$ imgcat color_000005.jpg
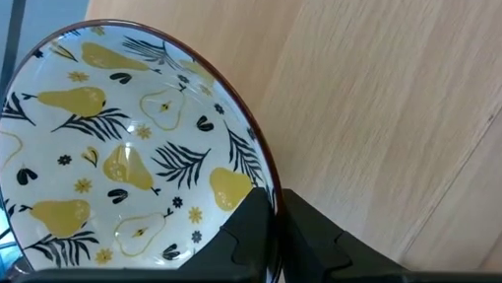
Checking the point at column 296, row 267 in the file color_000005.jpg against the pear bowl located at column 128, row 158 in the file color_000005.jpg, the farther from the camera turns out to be the pear bowl located at column 128, row 158 in the file color_000005.jpg.
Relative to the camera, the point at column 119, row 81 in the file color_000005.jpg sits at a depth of 14 cm.
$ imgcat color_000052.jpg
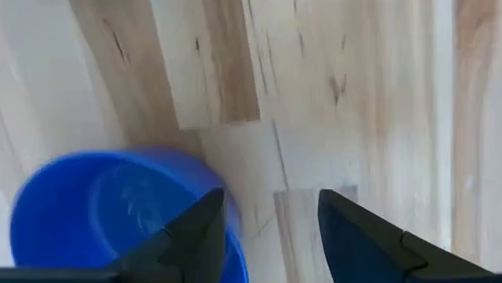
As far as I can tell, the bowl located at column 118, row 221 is 19 cm from the camera.
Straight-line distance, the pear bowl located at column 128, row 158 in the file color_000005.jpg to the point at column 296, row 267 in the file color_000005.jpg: 10 cm.
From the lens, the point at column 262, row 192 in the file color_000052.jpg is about 17 cm away.
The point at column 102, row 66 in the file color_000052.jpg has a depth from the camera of 17 cm.
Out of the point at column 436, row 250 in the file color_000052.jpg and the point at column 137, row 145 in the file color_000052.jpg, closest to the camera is the point at column 436, row 250 in the file color_000052.jpg.
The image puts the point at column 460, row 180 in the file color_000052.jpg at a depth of 15 cm.
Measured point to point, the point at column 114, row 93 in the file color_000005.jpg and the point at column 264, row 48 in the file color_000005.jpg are 7 cm apart.
